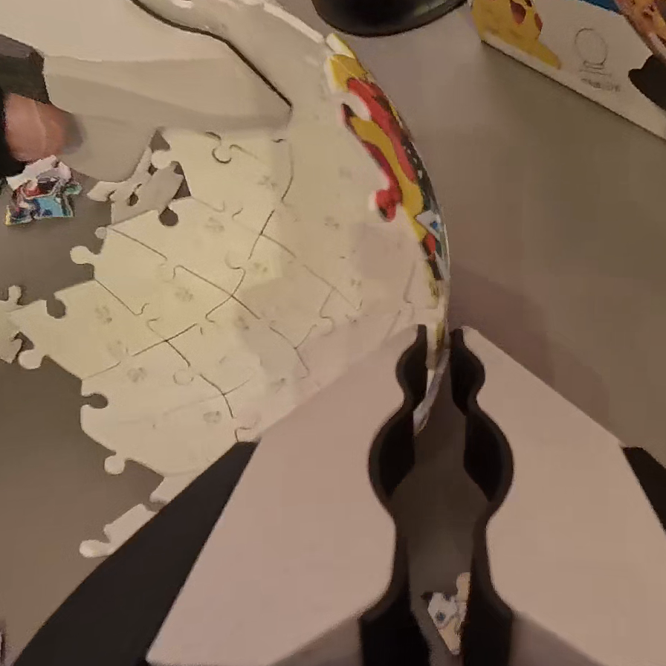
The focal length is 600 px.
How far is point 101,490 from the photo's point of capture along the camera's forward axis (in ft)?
0.745

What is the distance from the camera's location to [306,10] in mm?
275

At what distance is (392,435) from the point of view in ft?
0.320

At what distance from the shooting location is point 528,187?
191mm

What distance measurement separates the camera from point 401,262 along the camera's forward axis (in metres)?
0.146

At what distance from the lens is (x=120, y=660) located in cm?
6.6

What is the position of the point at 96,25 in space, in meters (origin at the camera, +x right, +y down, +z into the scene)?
(-0.050, -0.068, 0.157)

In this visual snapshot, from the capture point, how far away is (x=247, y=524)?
8.2 cm

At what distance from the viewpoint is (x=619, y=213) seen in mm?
172

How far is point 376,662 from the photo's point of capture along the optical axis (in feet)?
0.226

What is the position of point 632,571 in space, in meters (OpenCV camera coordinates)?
(0.038, 0.030, 0.066)
